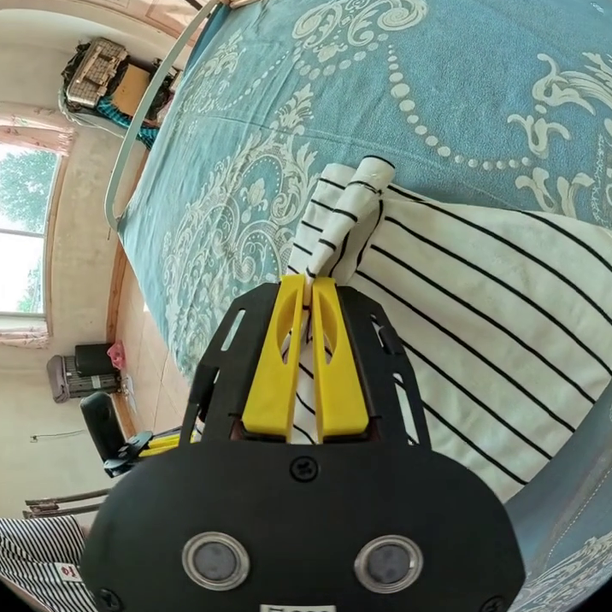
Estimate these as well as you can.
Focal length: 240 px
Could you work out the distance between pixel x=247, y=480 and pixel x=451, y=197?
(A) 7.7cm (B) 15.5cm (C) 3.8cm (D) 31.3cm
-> B
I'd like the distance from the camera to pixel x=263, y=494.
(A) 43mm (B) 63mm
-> A
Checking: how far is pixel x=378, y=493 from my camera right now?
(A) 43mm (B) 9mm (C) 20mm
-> A
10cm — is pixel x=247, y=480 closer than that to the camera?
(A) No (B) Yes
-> B
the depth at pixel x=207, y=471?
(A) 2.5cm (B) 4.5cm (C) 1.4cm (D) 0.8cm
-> B
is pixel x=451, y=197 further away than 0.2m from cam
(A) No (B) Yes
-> A
